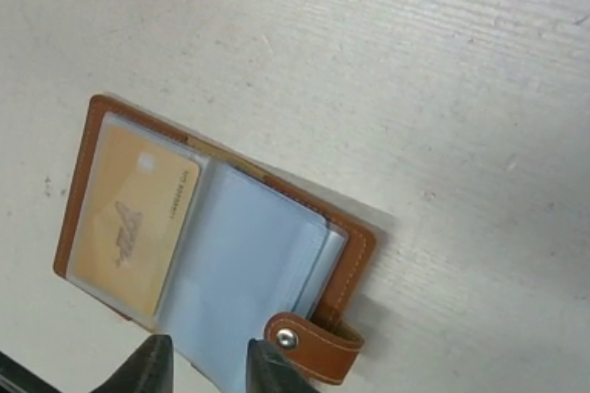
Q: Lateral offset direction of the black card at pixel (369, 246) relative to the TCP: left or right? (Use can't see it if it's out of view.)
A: can't see it
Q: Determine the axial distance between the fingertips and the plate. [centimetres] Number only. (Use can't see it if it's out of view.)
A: can't see it
